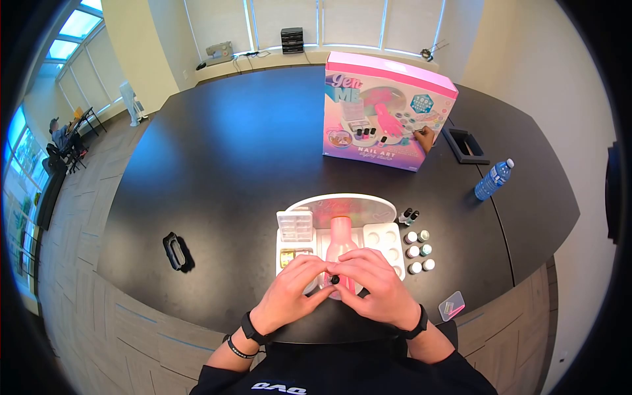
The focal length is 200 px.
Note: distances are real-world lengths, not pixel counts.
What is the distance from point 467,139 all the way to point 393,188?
559 millimetres

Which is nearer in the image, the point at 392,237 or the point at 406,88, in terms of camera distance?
the point at 406,88

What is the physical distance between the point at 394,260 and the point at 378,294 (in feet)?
0.672

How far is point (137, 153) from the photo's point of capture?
6.146 feet

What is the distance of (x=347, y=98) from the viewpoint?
0.428 meters

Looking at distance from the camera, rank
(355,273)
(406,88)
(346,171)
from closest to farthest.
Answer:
(355,273) → (406,88) → (346,171)

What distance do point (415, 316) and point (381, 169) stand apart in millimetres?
452

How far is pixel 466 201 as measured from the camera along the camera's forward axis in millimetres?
544

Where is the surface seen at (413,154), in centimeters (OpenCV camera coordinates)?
(29.3, -11.3, 53.2)

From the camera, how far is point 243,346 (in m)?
0.259

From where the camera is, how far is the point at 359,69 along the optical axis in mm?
362

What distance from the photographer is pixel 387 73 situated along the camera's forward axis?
0.354 metres

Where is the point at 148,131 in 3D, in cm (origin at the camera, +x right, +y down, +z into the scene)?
(-207.9, -77.8, 185.1)

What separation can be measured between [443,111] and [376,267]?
1.296 feet

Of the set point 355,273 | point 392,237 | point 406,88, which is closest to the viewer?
point 355,273

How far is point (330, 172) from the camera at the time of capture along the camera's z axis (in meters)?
0.619

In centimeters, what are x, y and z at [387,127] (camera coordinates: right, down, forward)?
(19.2, -16.7, 47.6)

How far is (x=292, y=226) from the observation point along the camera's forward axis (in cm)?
42.3

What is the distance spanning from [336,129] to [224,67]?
239.3cm

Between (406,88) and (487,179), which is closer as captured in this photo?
(406,88)

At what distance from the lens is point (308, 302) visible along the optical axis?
0.282m

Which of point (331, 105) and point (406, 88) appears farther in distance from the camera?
point (331, 105)

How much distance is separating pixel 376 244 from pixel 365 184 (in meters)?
0.209
